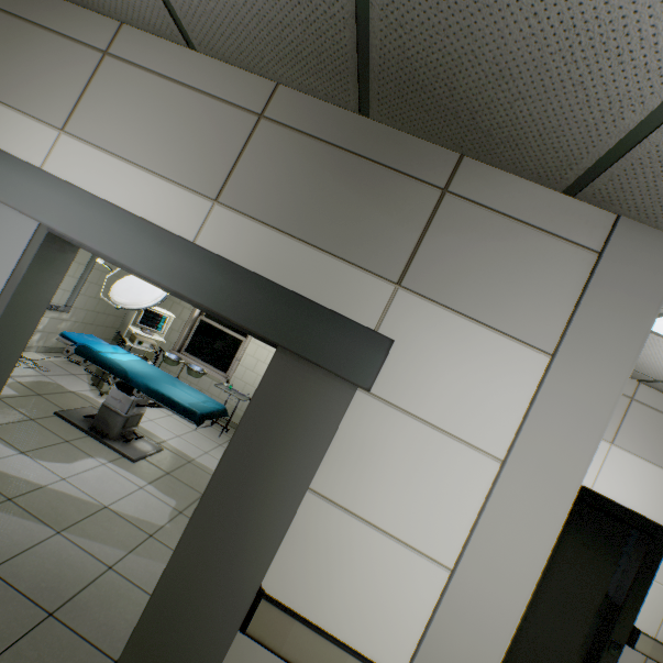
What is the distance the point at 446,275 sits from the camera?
5.27 feet

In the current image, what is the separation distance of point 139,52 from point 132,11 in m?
0.17

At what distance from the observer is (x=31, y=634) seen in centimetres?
201

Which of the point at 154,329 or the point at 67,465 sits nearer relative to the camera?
the point at 67,465

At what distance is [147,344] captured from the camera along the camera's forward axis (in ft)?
18.1

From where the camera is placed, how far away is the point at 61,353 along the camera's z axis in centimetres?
609

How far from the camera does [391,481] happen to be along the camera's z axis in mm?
1548

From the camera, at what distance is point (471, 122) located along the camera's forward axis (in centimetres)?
142

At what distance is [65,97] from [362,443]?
2.43 m

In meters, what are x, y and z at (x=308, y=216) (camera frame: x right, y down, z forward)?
(-0.11, -0.56, 1.70)

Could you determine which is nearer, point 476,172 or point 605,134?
point 605,134

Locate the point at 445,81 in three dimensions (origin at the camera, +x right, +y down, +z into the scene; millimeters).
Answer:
(425, -930, 1296)

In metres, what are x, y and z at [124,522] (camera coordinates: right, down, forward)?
(-1.84, 1.70, 3.14)

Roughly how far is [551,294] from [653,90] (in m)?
0.76

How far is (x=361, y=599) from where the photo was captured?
1517 millimetres

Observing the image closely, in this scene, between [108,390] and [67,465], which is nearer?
[67,465]

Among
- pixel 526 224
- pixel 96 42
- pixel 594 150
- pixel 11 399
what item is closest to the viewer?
pixel 594 150

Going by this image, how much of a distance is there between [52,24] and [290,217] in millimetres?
1854

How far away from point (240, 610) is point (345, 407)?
3.12ft

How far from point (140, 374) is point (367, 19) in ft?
13.7

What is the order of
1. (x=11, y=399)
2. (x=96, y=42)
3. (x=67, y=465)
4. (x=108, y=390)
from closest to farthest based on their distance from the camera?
(x=96, y=42)
(x=67, y=465)
(x=11, y=399)
(x=108, y=390)

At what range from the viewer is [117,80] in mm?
1885

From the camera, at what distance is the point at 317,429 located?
1525 mm
